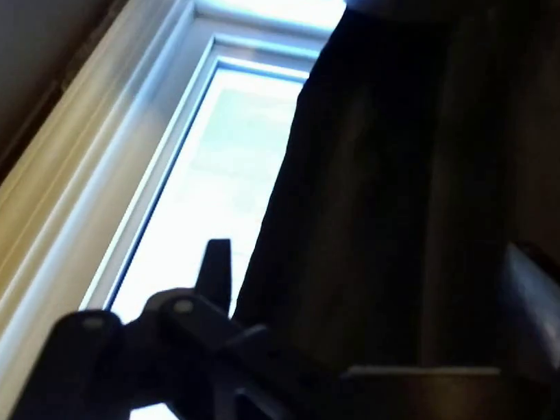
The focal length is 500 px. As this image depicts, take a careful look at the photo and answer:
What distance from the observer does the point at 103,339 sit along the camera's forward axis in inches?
3.99

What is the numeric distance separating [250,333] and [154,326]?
0.027 metres

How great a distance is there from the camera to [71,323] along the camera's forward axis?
0.105 meters

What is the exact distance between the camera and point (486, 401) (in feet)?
0.294

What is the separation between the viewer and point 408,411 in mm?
83

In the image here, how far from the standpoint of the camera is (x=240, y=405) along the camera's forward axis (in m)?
0.098

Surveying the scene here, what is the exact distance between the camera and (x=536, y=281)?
14.2 cm

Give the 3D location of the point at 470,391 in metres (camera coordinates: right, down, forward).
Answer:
(0.034, 0.033, 0.092)

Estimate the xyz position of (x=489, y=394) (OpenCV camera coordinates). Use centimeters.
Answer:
(3.7, 3.3, 9.1)

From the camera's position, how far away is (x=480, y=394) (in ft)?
0.299

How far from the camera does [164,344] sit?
11.2 centimetres

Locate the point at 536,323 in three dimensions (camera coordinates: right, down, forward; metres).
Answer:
(0.071, 0.032, 0.142)

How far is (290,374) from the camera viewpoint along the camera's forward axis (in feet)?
0.285
